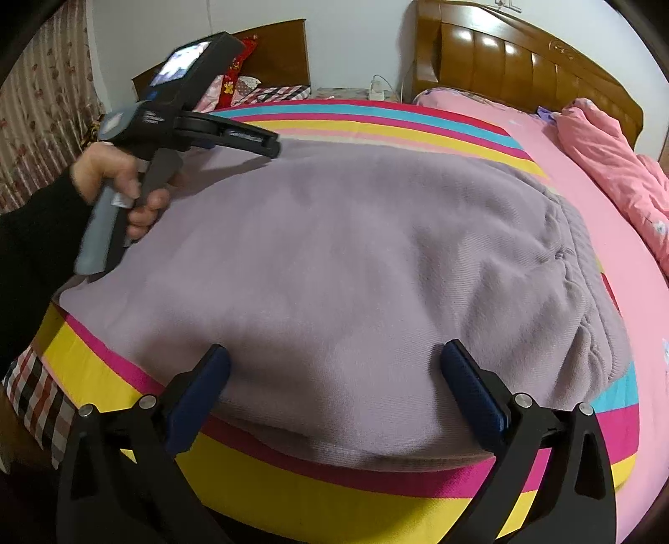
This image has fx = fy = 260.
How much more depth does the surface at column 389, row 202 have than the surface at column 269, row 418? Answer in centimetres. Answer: about 6.0 centimeters
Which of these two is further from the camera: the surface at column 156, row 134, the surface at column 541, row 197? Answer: the surface at column 541, row 197
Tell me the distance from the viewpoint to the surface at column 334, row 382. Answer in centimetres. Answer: about 9.6 centimeters
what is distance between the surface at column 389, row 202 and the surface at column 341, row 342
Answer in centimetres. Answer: about 9.2 centimeters
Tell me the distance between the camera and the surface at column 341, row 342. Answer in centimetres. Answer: about 10.6 centimeters
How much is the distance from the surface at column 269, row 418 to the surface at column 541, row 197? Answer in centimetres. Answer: about 23.1 centimeters
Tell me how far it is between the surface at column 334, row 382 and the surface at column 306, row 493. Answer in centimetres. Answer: about 5.8 centimeters
